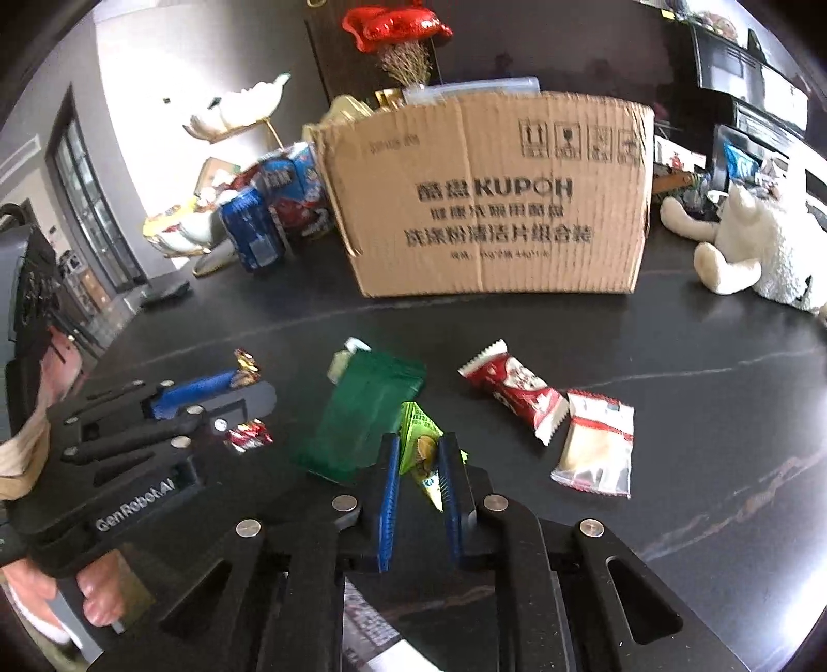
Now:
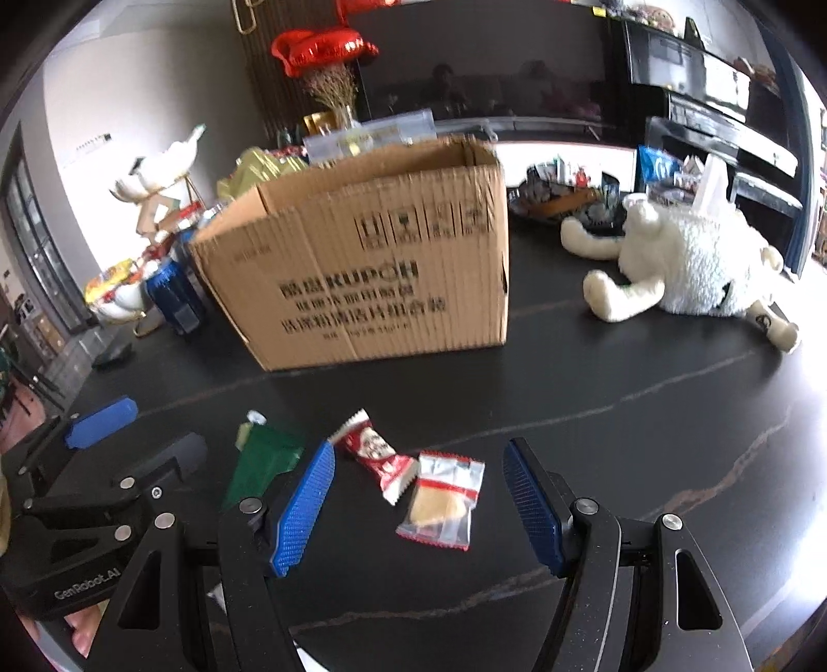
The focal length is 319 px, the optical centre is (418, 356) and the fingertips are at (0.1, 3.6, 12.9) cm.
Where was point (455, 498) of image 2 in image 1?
[615, 441]
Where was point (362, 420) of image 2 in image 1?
[501, 351]
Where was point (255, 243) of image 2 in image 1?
[400, 132]
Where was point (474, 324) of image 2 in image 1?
[611, 264]
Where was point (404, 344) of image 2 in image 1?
[538, 276]
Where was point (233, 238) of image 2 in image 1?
[374, 124]
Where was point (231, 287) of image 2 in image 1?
[356, 182]
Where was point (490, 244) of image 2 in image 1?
[639, 179]
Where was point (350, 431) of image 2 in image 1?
[491, 360]
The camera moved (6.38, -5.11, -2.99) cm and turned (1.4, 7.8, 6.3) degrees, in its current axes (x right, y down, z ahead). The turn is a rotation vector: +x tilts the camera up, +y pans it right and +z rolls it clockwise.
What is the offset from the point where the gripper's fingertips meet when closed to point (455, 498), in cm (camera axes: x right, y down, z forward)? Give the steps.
Match in image 1: (615, 441)
Lens distortion: too large to triangulate
Estimated depth: about 17.9 cm
Right of the camera: about 2.2 cm
Down from the camera: about 8.6 cm
Offset = (right, down, depth) - fingertips = (2.2, 8.6, 17.9) - (0.1, 3.6, 12.9) = (2.1, 5.0, 5.0) cm
Between the fingers? no
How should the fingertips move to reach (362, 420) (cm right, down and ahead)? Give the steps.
Match in image 1: (501, 351)
Lens distortion: small
Corrected for the turn = (501, 351) rotated by (-1.4, -7.8, -6.3) degrees = (455, 352)
Parallax in x = 455 - 362 = 93 px
Pixels from centre = 455 - 418 = 37 px
Depth = (focal length * move right - pixels from centre * move ahead) / parallax = (319 * 6.38 - 37 * (-2.99)) / 93 = (2035.22 - (-110.63)) / 93 = 2145.85 / 93 = 23.1 cm
Right of the camera: about -4.2 cm
Down from the camera: about 4.8 cm
Offset = (right, down, depth) - fingertips = (-4.2, 4.8, 23.1) - (0.1, 3.6, 12.9) = (-4.3, 1.2, 10.2) cm
Between the fingers? no
